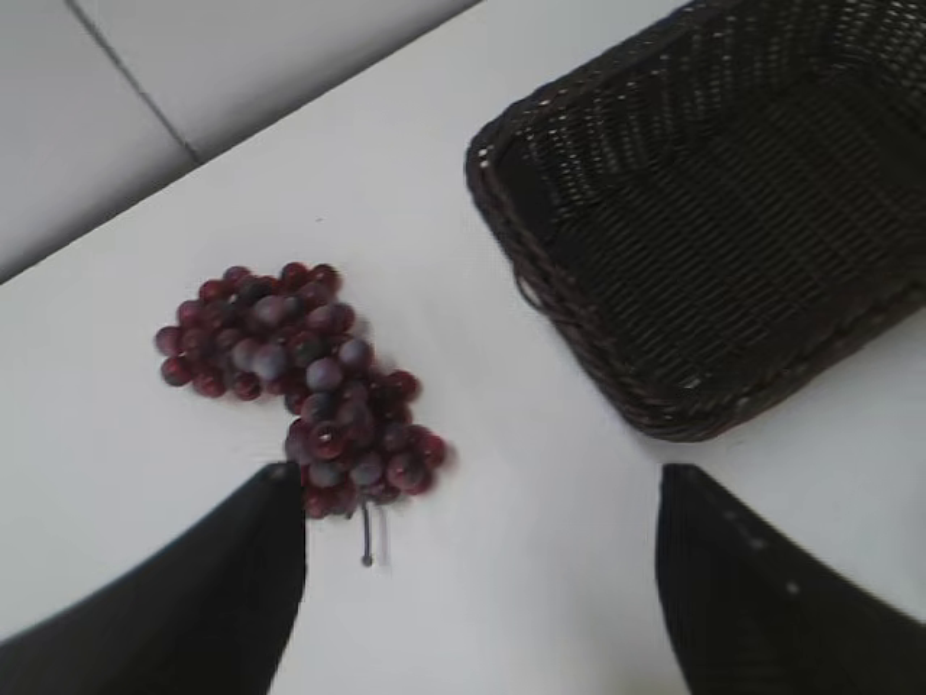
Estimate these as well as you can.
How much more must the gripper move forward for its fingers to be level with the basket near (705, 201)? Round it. 34 centimeters.
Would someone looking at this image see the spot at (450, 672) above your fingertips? No.
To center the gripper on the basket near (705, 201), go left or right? Right.
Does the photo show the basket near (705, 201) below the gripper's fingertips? No.
